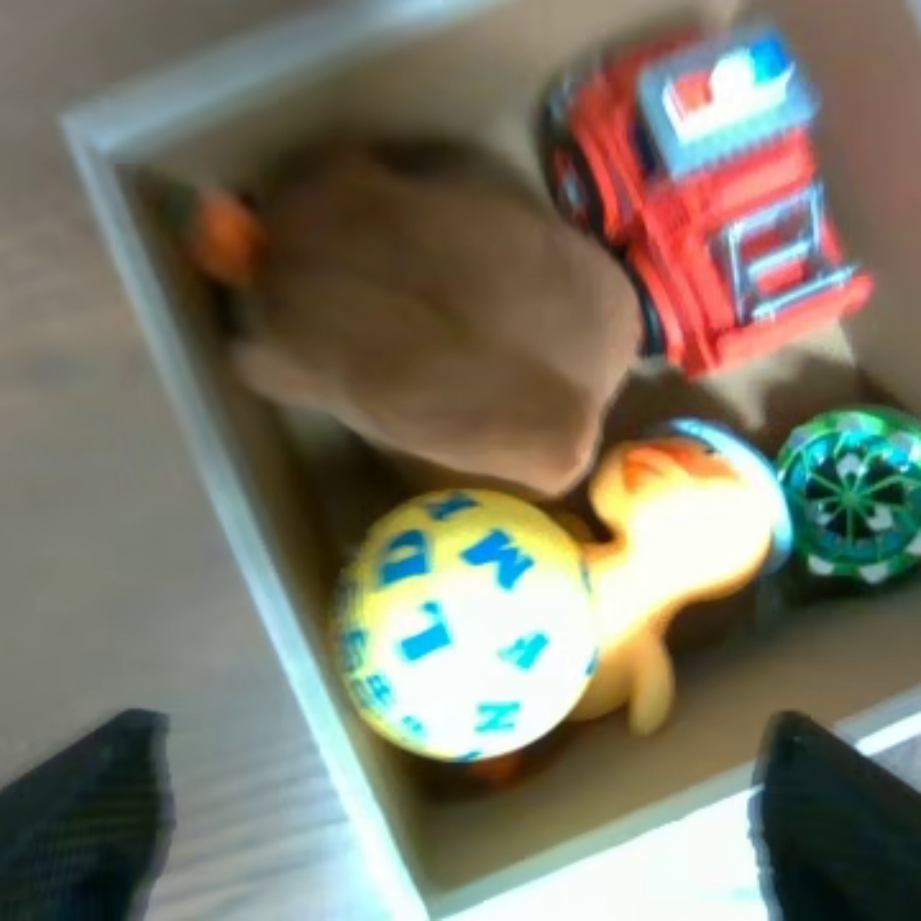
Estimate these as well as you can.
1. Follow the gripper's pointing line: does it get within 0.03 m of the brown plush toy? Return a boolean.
true
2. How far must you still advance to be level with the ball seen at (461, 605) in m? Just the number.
0.079
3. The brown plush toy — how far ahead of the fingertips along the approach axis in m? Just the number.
0.119
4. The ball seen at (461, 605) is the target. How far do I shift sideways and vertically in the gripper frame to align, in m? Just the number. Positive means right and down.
(0.003, 0.036)
